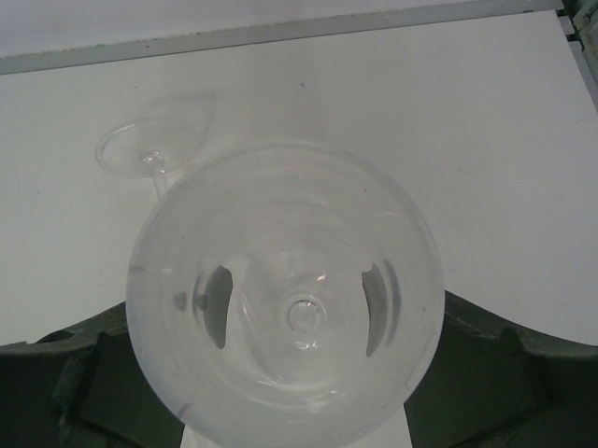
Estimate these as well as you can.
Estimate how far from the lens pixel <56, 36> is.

33.4 cm.

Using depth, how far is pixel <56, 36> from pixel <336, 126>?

27.4 cm.

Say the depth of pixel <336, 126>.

30.0 cm.

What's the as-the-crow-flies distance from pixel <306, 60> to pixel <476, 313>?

29.0 cm.

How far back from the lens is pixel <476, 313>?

9.1 cm.

